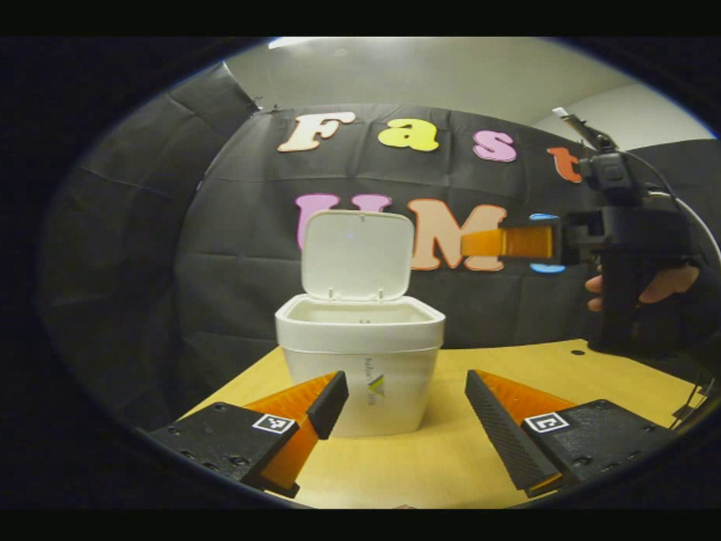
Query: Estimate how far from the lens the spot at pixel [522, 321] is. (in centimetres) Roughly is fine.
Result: 74
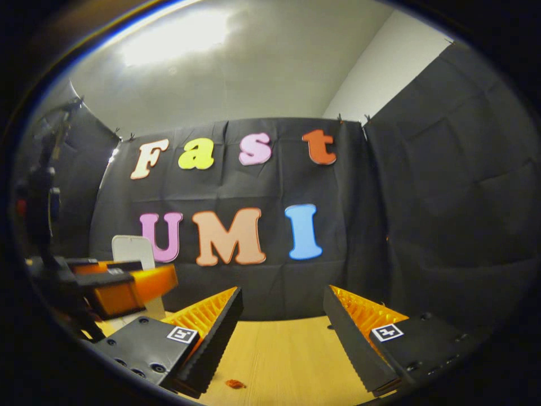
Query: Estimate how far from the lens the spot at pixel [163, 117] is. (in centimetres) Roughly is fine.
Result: 244
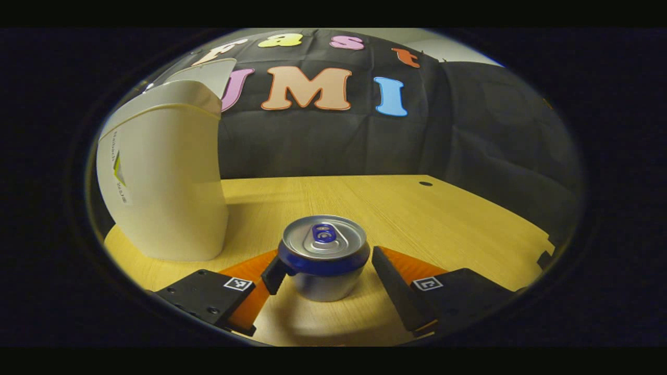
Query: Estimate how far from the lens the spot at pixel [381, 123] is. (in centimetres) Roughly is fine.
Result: 64
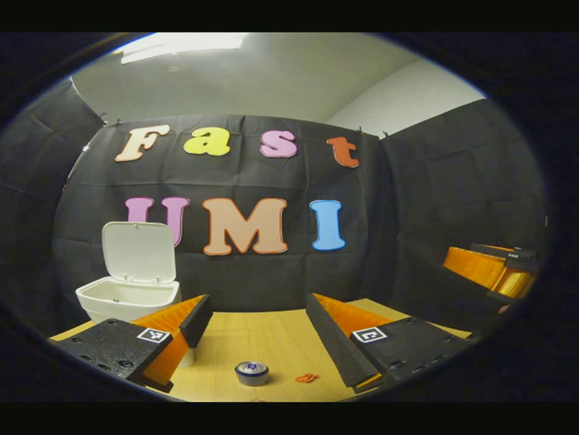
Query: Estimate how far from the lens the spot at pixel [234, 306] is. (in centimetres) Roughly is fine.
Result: 72
